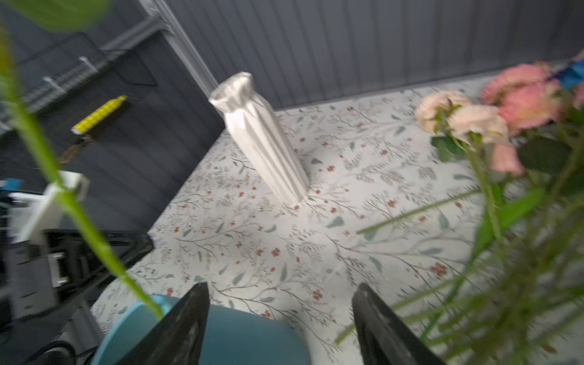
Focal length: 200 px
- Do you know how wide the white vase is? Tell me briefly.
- It measures about 72 millimetres.
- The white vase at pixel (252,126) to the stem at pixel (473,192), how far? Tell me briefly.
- About 334 millimetres.
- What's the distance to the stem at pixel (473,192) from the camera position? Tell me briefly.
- Its depth is about 293 millimetres.
